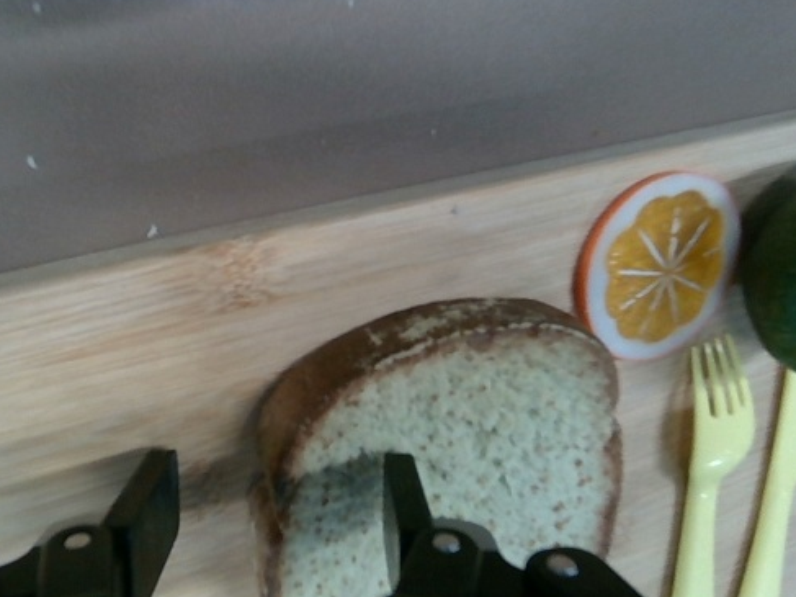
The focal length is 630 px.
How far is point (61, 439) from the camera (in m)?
0.145
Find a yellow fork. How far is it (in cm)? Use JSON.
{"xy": [723, 408], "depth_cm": 20.2}
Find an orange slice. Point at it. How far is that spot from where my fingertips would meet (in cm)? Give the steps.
Where the fingertips would meet: pixel (284, 486), depth ≈ 16.4 cm
Orange slice: pixel (654, 269), depth ≈ 18.2 cm
Forward = object depth - fingertip depth = 18.2 - 16.4 = 1.8 cm
Right of the fingertips ≈ 10.6 cm
Down from the fingertips ≈ -5.6 cm
Total distance = √(forward² + right² + down²) = √(1.8² + 10.6² + (-5.6)²) = 12.1 cm
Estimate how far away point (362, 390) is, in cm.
14.8
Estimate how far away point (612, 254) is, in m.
0.177
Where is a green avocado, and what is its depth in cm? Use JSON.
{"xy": [791, 260], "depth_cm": 16.6}
